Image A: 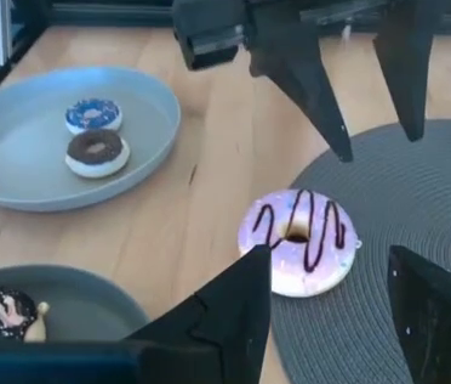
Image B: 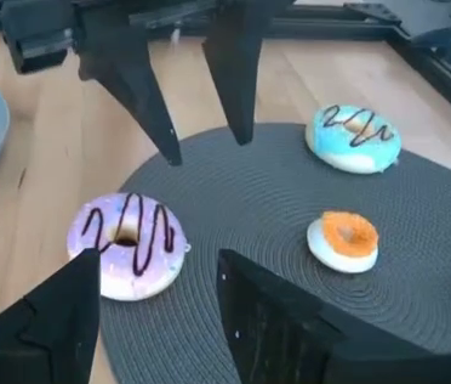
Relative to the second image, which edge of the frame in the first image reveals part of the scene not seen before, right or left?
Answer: left
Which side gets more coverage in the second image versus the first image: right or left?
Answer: right
